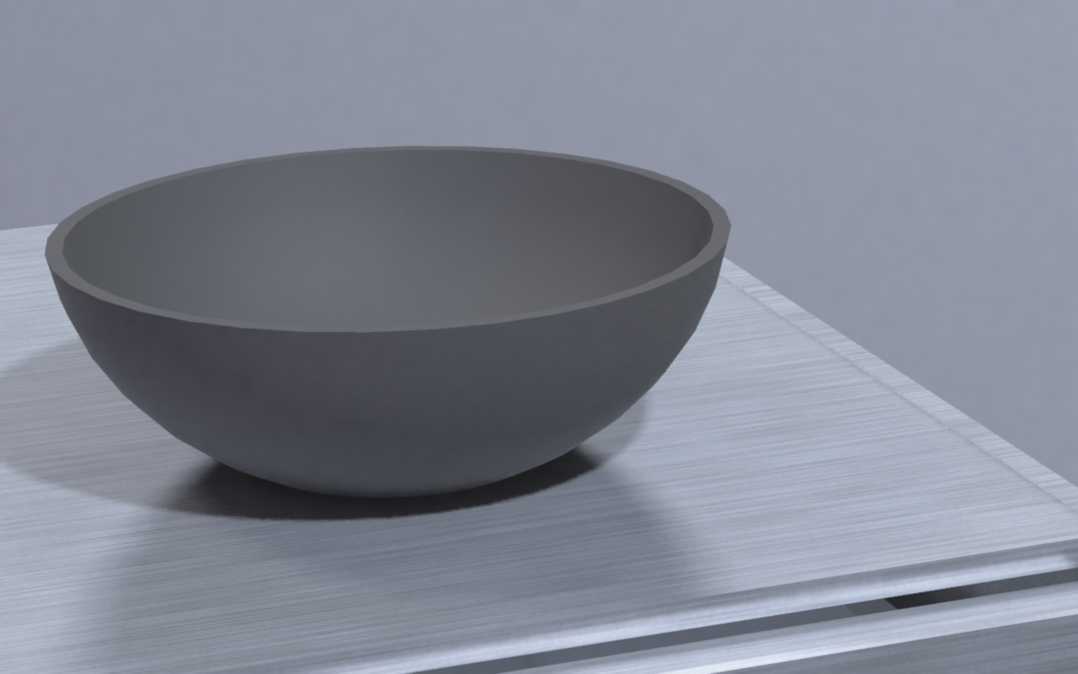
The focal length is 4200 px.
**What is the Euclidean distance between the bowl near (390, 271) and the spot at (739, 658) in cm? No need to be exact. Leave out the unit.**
15

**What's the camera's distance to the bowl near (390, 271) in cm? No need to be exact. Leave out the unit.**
78

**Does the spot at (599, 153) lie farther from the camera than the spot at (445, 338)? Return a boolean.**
true

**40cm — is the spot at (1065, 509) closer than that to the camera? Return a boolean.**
false

